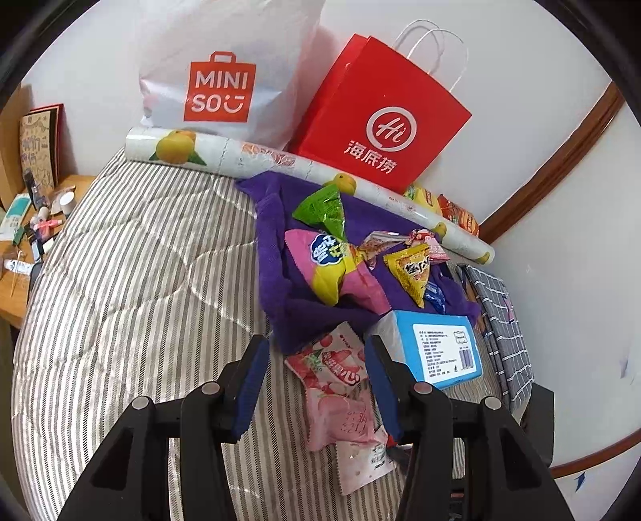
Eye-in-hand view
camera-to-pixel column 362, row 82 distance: 25.9 centimeters
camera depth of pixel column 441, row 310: 35.2 centimeters
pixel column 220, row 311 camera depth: 21.4 centimeters
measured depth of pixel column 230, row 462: 14.2 centimeters
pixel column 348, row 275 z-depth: 23.3 centimeters
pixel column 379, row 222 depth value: 40.3 centimeters
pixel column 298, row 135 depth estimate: 37.5 centimeters
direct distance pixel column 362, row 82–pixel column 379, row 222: 23.3 centimeters
